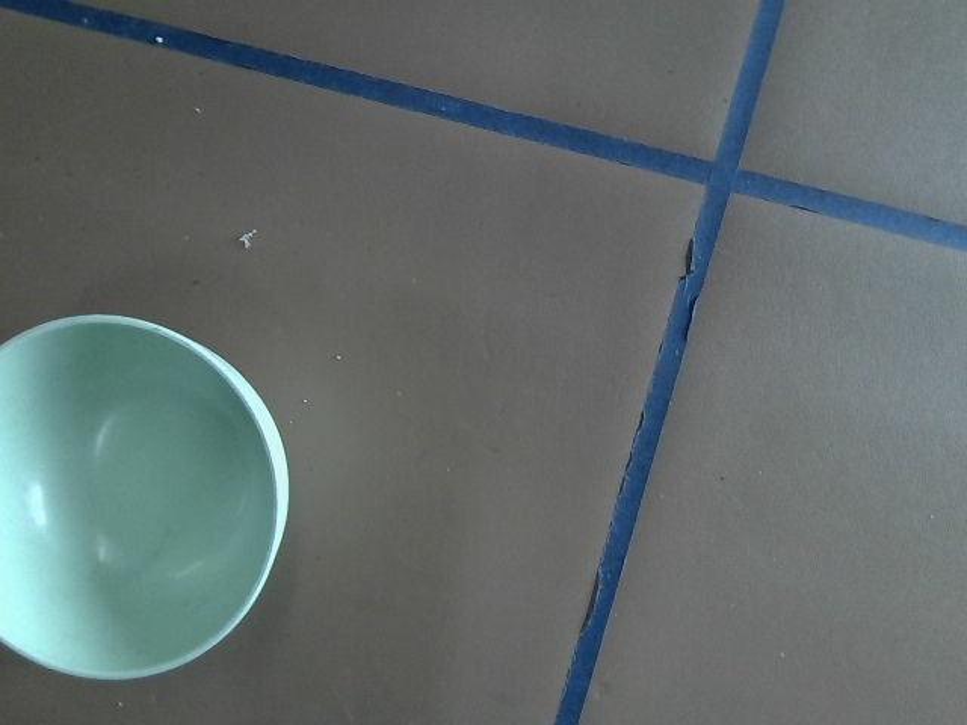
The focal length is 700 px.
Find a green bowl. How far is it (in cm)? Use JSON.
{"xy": [145, 476], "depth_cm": 29.6}
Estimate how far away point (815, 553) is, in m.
0.298
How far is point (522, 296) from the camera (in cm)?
30.0
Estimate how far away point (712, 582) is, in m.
0.301
